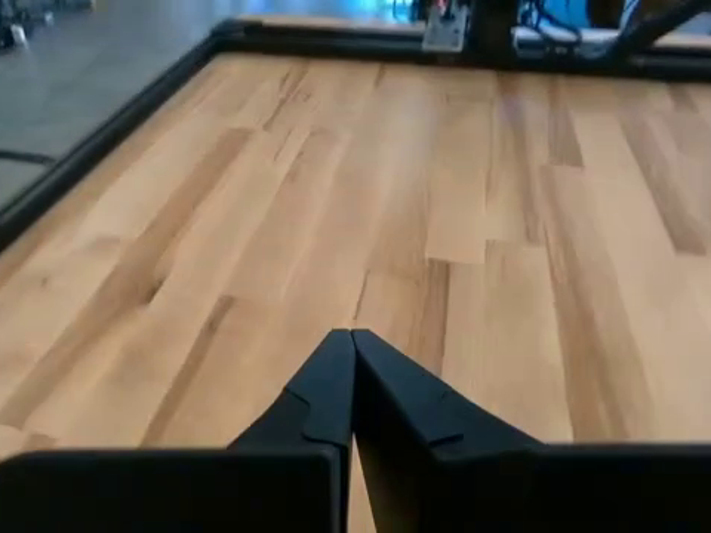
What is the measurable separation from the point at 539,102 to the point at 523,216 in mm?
215

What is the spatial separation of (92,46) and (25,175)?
5.024 ft

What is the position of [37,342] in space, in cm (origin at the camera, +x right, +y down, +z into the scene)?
(-20.1, 4.8, 28.5)

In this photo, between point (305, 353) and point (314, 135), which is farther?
point (314, 135)

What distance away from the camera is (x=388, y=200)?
405mm

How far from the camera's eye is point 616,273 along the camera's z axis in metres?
0.347

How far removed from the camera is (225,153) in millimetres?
455

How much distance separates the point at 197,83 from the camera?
1.885ft

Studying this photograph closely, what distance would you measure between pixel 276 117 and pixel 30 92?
8.809ft

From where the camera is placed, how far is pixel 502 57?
0.604 m

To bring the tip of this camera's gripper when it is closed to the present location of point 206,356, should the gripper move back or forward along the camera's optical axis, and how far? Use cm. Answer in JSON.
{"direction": "forward", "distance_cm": 17.4}

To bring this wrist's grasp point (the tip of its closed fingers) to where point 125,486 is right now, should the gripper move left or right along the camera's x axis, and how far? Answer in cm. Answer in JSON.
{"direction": "left", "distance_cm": 1.7}

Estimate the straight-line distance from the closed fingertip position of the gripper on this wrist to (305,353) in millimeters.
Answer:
184

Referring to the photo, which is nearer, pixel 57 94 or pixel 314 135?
pixel 314 135

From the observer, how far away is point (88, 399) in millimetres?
259

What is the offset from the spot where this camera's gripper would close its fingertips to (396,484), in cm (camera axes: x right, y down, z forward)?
(0.6, 1.3, -3.7)

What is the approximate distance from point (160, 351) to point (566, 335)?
0.817ft

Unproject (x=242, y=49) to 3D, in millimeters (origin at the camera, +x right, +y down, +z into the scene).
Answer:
(-158, -302, 657)

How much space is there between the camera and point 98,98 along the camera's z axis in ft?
7.911

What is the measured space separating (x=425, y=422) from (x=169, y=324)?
26.7cm

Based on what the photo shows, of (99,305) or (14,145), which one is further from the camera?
(14,145)

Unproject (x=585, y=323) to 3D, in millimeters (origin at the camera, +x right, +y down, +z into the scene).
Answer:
(143, 36, 312)

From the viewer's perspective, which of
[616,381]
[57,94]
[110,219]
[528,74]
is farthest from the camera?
[57,94]

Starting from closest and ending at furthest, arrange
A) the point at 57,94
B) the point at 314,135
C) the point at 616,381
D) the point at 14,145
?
the point at 616,381 < the point at 314,135 < the point at 14,145 < the point at 57,94

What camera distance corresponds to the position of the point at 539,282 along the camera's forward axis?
338 millimetres

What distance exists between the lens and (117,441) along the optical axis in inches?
9.50

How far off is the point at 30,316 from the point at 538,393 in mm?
321
